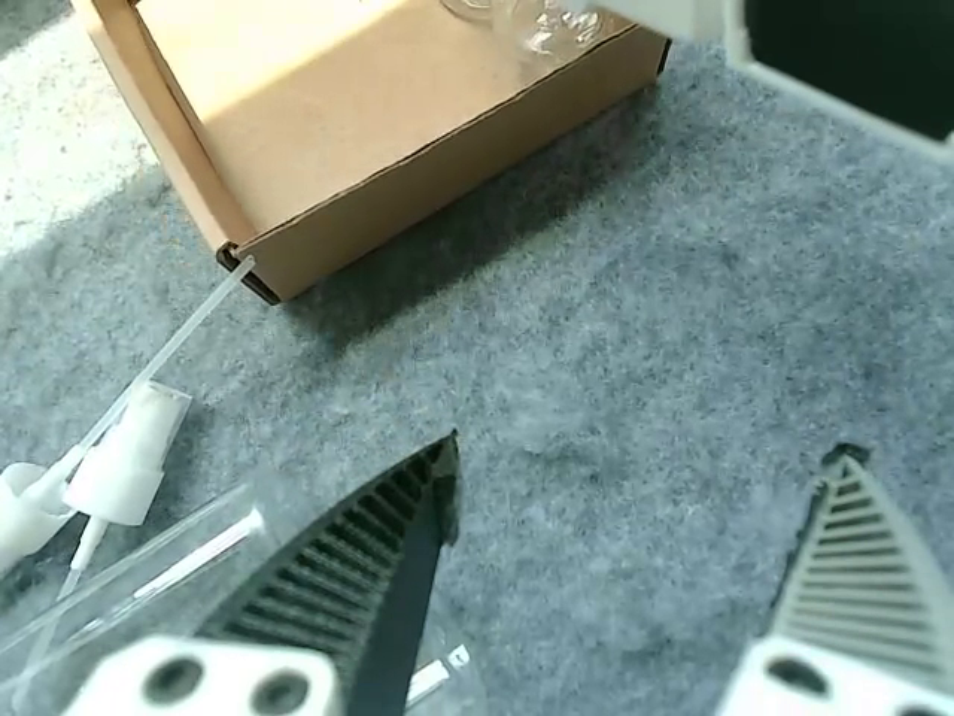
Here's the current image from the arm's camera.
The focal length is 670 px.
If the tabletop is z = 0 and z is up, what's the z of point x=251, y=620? ~0.113 meters
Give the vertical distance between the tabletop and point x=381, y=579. ~0.102 meters
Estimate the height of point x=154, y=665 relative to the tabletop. ~0.122 meters
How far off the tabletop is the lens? ~0.201 meters
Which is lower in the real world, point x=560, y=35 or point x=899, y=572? Point x=560, y=35
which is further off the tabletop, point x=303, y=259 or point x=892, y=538 Point x=892, y=538
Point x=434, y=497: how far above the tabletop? ~0.078 meters
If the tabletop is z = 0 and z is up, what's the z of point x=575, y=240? ~0.000 meters
